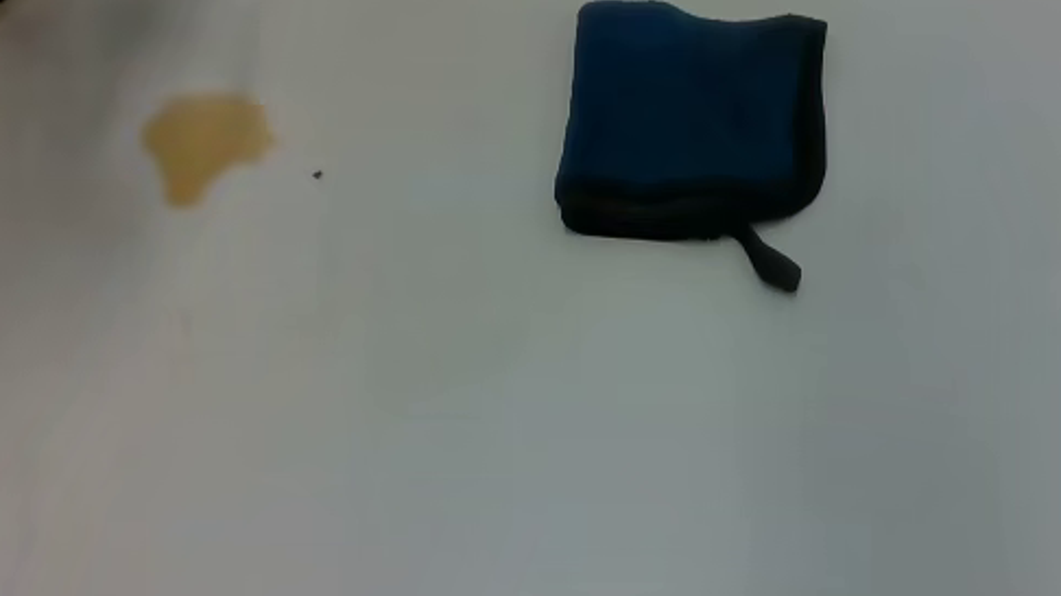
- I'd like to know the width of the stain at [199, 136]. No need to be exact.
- ~5 centimeters
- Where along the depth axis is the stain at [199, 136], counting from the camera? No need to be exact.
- ~58 centimeters
